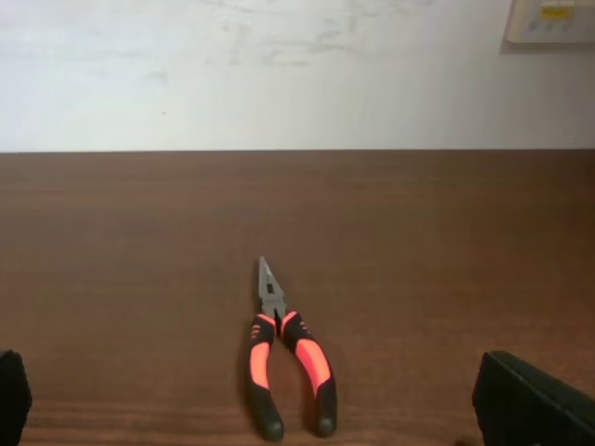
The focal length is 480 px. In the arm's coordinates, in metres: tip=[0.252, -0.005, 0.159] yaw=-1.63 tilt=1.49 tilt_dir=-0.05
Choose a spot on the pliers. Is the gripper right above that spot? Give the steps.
Pliers: at (282, 323)
Spot straight below the gripper: below the picture
Offset right in the picture ≈ 0.024 m
Offset up in the picture ≈ 0.182 m
Picture right, in the arm's axes = (cos(yaw), sin(yaw)) = (cos(-1.63), sin(-1.63)) = (-0.059, -0.998)
Picture up, in the arm's axes = (-sin(yaw), cos(yaw)) = (0.998, -0.059)
Move = offset right × picture right + offset up × picture up = 0.024 × (-0.059, -0.998) + 0.182 × (0.998, -0.059) = (0.180, -0.035) m
Goal = tip + move = (0.252, -0.005) + (0.180, -0.035) = (0.432, -0.040) m
Length of the move = √(0.180² + (-0.035)²) = 0.183 m
Lined up (within 0.02 m)? 0.183 ≥ 0.02, so no
